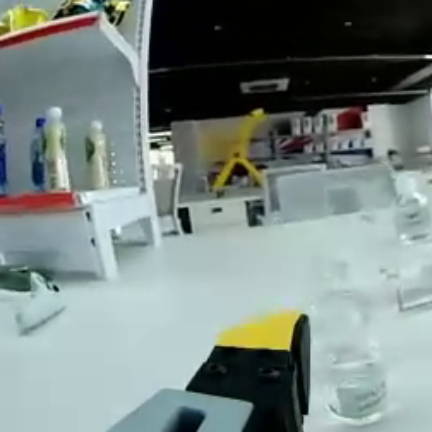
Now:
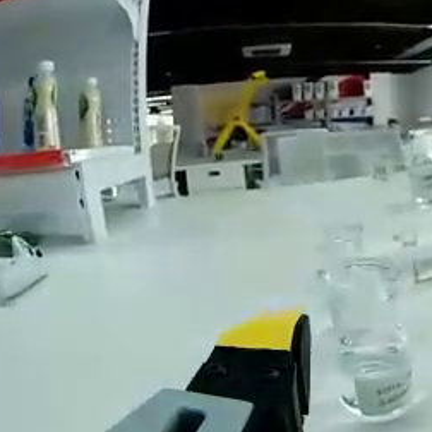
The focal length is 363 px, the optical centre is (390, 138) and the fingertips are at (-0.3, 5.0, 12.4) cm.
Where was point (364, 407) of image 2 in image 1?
[345, 412]
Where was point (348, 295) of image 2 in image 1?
[331, 323]
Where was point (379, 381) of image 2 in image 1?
[357, 390]
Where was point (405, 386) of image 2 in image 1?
[379, 395]
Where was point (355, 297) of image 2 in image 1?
[336, 322]
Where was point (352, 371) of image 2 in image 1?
[336, 383]
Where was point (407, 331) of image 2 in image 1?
[383, 351]
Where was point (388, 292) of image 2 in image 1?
[362, 317]
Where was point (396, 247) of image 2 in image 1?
[381, 280]
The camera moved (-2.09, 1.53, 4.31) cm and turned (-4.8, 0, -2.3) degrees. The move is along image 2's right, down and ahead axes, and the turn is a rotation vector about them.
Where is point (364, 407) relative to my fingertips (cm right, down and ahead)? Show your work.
Same point in image 1: (345, 412)
Lens distortion: too large to triangulate
Depth ≈ 15.8 cm
Right of the camera ≈ -1.4 cm
Down from the camera ≈ 14.7 cm
From the fingertips = (right, down, depth) − fingertips = (-1.4, 14.7, 15.8) − (-0.3, 5.0, 12.4) = (-1.1, 9.7, 3.4) cm
Would closing now pinch that exact spot? no
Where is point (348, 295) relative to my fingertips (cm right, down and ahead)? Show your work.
Same point in image 1: (331, 323)
Lens distortion: too large to triangulate
Depth ≈ 17.0 cm
Right of the camera ≈ -2.1 cm
Down from the camera ≈ 7.9 cm
From the fingertips = (right, down, depth) − fingertips = (-2.1, 7.9, 17.0) − (-0.3, 5.0, 12.4) = (-1.8, 2.9, 4.6) cm
Would closing now pinch that exact spot? no
